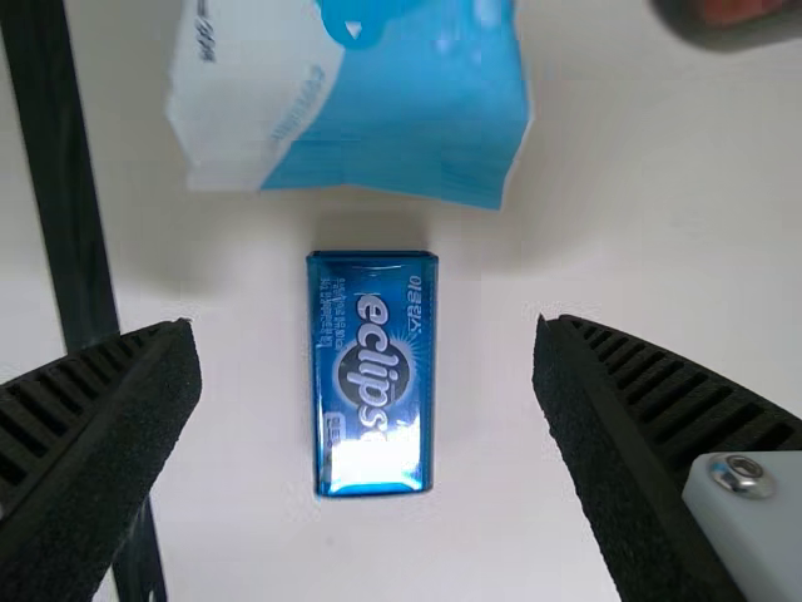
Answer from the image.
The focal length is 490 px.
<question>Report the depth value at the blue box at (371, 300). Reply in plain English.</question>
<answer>The estimated depth of the blue box at (371, 300) from the camera is 14.7 cm.</answer>
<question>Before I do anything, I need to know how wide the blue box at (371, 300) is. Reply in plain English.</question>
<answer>Width-wise, the blue box at (371, 300) comes in at 3.7 cm.</answer>
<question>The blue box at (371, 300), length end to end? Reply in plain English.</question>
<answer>The maximum extent of the blue box at (371, 300) is roughly 7.7 cm.</answer>
